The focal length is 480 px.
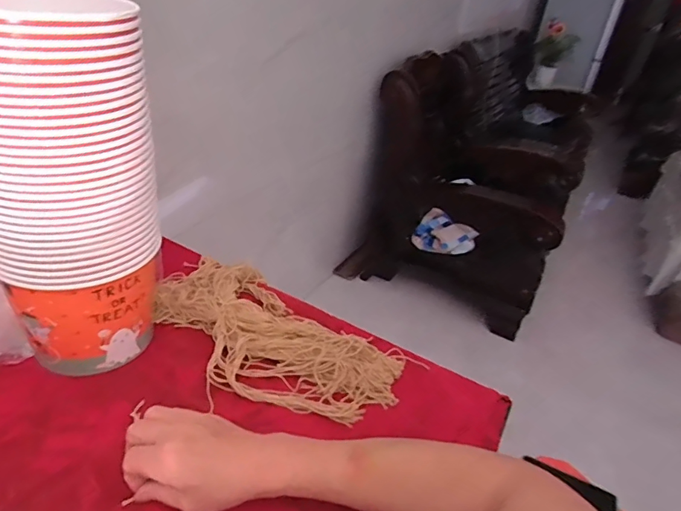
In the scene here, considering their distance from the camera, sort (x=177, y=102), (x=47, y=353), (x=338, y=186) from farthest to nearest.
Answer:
(x=338, y=186) → (x=177, y=102) → (x=47, y=353)

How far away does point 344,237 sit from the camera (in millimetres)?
2150

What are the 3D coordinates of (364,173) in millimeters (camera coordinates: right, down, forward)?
(104, -347, 2038)

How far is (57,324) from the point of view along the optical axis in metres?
0.475

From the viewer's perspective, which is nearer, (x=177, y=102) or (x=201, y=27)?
(x=201, y=27)

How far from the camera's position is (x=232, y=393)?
0.529 m

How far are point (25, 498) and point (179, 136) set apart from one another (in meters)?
1.649

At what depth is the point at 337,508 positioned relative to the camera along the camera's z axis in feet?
1.359

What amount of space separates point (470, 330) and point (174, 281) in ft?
5.192

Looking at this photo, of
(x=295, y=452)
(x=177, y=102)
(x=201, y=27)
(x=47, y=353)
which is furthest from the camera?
(x=177, y=102)

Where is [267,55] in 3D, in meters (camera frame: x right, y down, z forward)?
(-0.273, -0.744, 1.786)

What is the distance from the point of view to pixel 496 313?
193.0cm

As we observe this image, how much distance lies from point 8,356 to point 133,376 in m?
0.135

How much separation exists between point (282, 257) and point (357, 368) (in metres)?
1.609

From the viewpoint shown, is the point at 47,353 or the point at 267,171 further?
the point at 267,171

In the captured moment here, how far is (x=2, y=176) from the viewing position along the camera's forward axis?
0.415 meters

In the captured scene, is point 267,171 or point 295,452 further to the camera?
point 267,171

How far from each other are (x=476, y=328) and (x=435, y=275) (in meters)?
0.277

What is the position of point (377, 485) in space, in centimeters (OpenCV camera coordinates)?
(3.0, 18.8, 39.3)

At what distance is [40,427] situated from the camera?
1.481 ft

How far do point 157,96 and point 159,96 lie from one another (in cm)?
1.2

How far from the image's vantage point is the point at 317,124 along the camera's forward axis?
1940mm

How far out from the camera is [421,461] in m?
0.389
